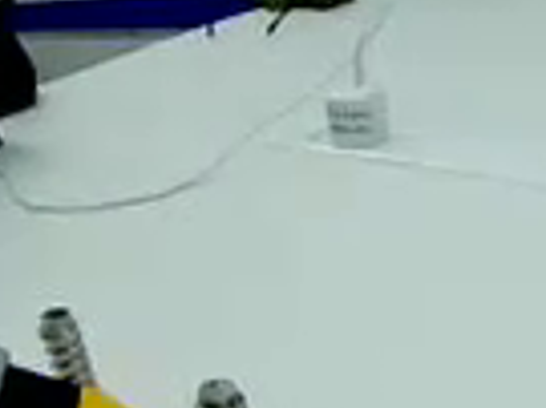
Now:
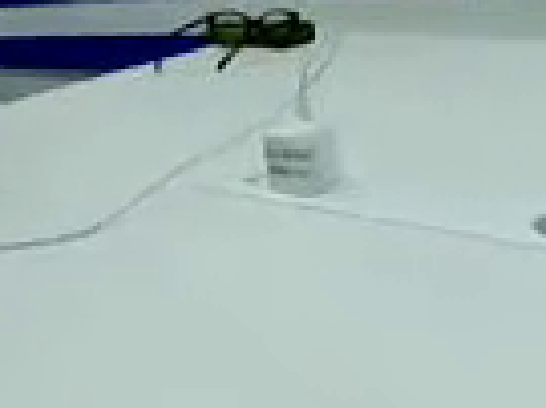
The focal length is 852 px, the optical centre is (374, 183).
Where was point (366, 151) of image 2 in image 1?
[413, 106]
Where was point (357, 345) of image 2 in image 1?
[424, 272]
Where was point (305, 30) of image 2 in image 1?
out of view
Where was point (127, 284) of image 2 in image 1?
[225, 232]
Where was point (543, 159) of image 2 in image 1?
out of view
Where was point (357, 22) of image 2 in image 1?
out of view
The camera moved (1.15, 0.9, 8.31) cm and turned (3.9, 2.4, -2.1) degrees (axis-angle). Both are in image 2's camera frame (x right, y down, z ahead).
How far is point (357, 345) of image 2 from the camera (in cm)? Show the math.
Match in image 1: (424, 272)
Lens distortion: small
Corrected for the turn = (424, 272) rotated by (-3.9, -2.4, 2.1) degrees = (384, 332)
Disparity in x = 384 - 357 = 27 px
Pixels from centre = 384 - 374 = 10 px
Depth = (focal length * move right - pixels from centre * move ahead) / disparity = (852 * 1.15 - 10 * 8.31) / 27 = (979.8 - 83.1) / 27 = 896.7 / 27 = 33.2 cm
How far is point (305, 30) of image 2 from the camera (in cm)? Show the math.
Match in image 1: out of view, so can't triangulate
Estimated depth ≈ 111.6 cm
